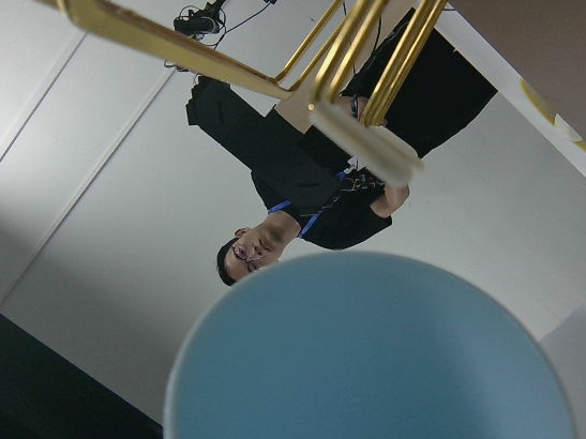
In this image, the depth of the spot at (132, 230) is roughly 2.65 m.
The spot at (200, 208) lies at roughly 2.59 m from the camera.
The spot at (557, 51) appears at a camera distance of 0.43 m.
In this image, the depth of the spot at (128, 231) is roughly 2.65 m.
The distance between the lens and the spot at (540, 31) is 0.42 m.
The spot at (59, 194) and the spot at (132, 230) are 0.41 m apart.
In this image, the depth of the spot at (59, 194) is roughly 2.60 m.
